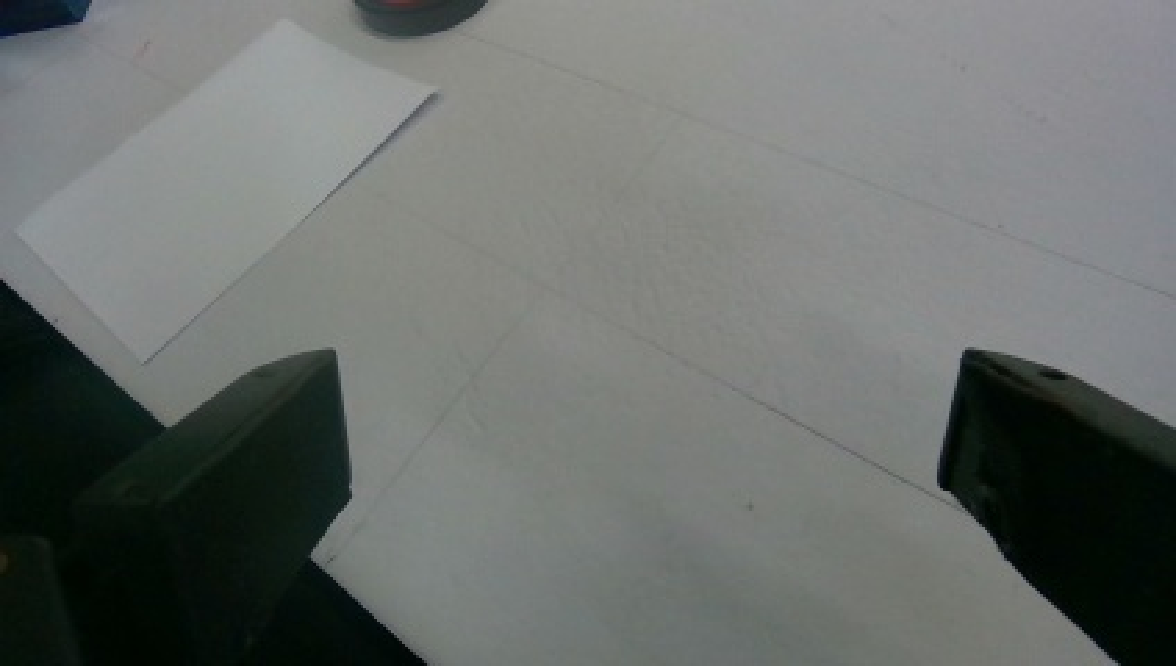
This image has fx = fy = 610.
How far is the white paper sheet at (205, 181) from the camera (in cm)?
25.2
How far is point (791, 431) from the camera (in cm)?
17.1
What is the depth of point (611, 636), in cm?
15.2
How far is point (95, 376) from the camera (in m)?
0.217
